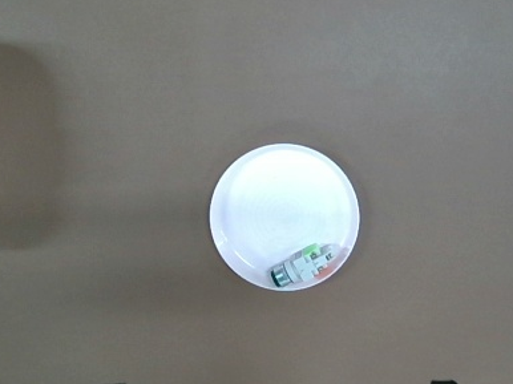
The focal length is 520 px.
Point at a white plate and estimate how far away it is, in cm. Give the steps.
Pixel: (285, 199)
Endpoints: (210, 217), (358, 217)
Size in pixels = 358 − 210 = 148 px
True size ≈ 18.3 cm
Distance from the camera = focal length × true size / size in pixels = 520 × 18.3 / 148 = 64.3 cm
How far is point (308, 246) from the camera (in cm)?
65.0
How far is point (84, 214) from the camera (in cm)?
65.3
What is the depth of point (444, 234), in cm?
65.4
